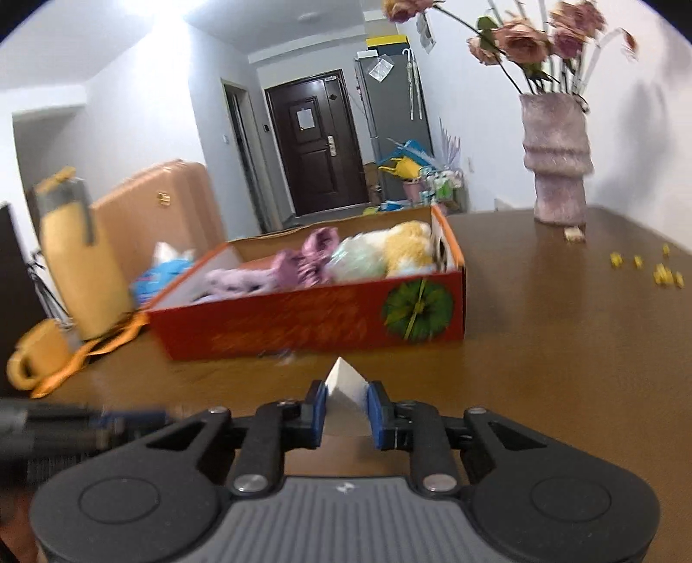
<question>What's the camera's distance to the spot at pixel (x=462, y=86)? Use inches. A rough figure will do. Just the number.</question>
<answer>53</answer>
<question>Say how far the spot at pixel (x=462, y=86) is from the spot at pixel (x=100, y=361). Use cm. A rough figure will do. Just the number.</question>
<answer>191</answer>
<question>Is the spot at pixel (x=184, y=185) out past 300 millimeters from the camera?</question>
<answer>yes</answer>
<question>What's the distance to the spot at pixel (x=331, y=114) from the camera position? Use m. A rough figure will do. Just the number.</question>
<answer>3.99</answer>
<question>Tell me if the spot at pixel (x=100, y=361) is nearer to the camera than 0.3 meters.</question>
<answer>no</answer>
